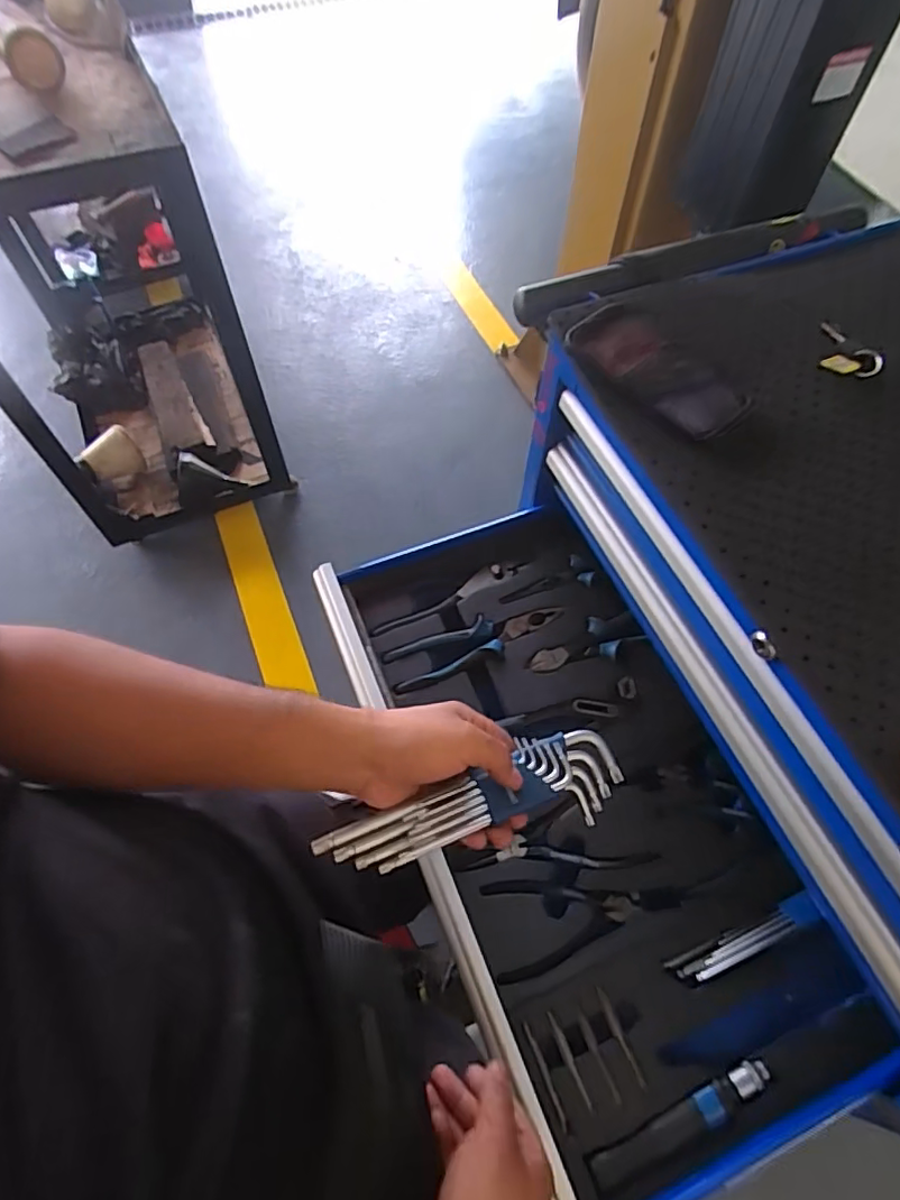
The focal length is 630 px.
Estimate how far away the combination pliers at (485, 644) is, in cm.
66.7
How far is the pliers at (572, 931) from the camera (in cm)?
54.7
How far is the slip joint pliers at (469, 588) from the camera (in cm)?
69.2
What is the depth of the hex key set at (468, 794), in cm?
45.2
